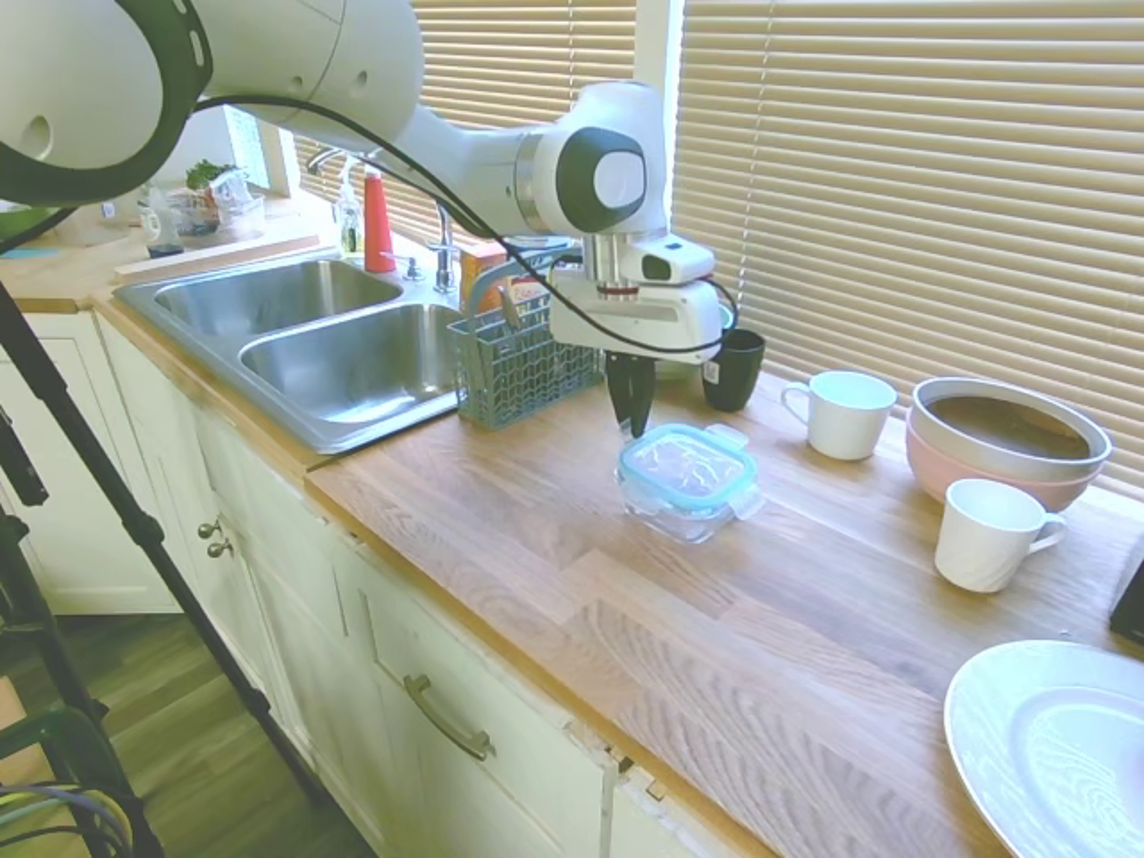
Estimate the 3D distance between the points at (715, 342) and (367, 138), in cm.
36.9
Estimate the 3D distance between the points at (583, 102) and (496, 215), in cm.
12.1
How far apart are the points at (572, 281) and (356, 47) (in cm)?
38.0
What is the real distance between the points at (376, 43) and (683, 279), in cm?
33.5
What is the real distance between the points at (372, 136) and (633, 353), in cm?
36.2
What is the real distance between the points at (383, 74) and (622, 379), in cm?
41.2
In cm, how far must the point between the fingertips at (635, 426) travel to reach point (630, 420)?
1.0
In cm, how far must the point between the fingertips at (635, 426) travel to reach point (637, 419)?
2.2
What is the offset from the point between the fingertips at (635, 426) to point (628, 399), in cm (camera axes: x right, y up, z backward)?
-0.9, 2.9, 1.6
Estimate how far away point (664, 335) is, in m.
0.676
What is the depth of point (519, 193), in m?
0.581
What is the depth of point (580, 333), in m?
0.751
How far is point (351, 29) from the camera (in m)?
0.369
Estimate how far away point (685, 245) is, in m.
0.666
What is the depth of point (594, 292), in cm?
71.8
